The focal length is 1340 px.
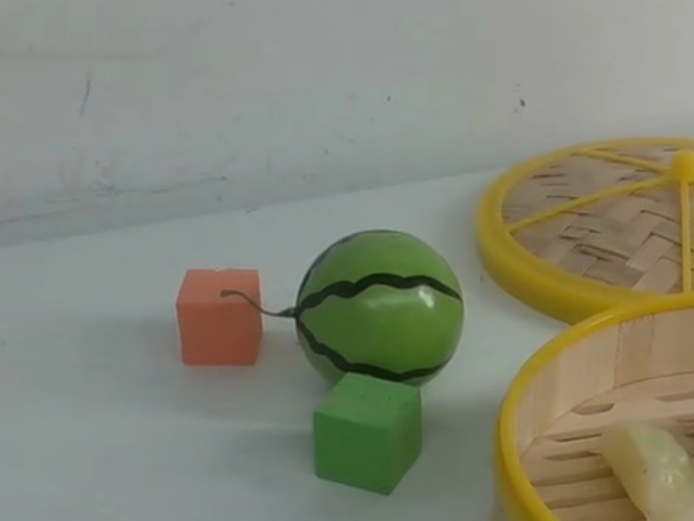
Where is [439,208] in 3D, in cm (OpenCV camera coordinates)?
(5.5, -3.1, 80.2)

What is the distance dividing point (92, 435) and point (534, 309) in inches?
9.22

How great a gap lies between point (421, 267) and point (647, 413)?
119 millimetres

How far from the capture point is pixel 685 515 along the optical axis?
18.47 inches

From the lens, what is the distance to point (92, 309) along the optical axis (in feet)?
2.300

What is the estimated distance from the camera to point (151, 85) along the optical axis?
0.775m

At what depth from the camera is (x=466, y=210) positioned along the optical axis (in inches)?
31.52

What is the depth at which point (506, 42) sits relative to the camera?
32.65 inches

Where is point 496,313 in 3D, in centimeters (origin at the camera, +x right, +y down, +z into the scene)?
(7.6, 2.7, 68.3)

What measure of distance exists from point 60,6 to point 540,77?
297 mm

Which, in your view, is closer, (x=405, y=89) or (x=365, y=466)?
(x=365, y=466)

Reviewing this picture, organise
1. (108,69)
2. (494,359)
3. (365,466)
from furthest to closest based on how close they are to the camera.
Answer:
(108,69) > (494,359) > (365,466)

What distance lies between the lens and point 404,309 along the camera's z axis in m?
0.577

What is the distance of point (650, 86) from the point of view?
0.874 metres

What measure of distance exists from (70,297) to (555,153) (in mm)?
292

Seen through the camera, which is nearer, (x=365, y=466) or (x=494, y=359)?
(x=365, y=466)

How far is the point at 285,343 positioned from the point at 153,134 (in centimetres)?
18.9

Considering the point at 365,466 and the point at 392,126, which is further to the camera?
the point at 392,126

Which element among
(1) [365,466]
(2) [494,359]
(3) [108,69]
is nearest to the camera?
(1) [365,466]

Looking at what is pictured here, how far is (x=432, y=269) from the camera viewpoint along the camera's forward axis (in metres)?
0.592

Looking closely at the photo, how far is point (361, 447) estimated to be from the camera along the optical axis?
54.4 centimetres

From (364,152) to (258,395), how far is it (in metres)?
0.254

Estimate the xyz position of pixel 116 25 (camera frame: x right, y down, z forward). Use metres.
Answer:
(-0.127, -0.129, 0.753)
